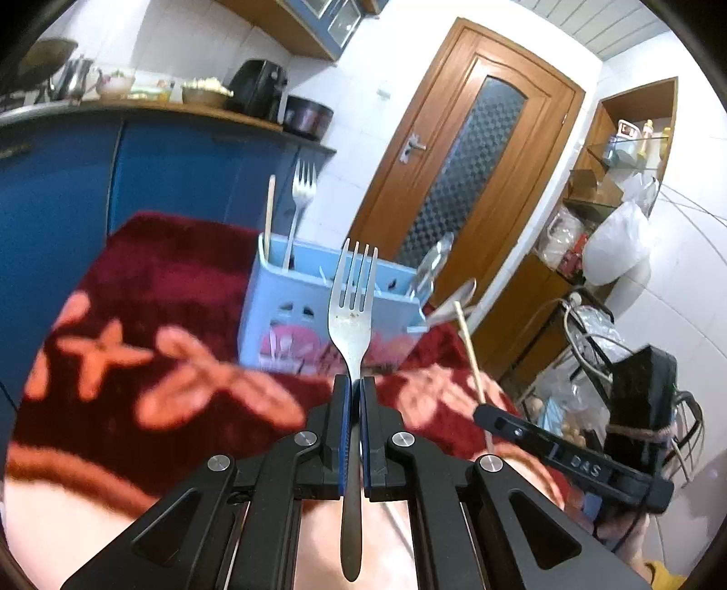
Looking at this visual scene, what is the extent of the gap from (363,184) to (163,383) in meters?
1.477

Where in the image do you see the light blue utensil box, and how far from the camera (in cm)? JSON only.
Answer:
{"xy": [291, 313], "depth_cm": 21.9}

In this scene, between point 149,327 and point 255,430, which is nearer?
point 255,430

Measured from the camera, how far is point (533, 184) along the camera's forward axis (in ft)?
3.951

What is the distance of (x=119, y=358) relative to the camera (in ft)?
0.559

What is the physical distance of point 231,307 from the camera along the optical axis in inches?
11.66

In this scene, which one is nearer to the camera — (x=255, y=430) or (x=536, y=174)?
(x=255, y=430)

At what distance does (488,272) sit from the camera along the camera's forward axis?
4.851 feet

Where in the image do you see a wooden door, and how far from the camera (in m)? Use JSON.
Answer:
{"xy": [459, 150], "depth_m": 1.245}

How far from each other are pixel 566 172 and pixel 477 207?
60.3 centimetres

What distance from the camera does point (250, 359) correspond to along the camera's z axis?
24.2 centimetres

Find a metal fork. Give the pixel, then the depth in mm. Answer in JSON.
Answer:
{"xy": [351, 313], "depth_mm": 141}

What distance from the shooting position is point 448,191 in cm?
135.8

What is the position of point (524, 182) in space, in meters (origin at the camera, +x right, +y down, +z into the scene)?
(0.910, -0.699, 1.216)

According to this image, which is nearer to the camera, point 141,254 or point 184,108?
point 141,254

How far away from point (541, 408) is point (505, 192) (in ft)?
3.986

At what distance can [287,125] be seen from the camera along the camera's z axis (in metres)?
1.109

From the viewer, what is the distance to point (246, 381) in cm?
22.4

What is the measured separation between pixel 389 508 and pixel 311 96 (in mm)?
1764

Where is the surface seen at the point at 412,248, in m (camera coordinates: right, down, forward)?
(0.312, -0.354, 1.537)
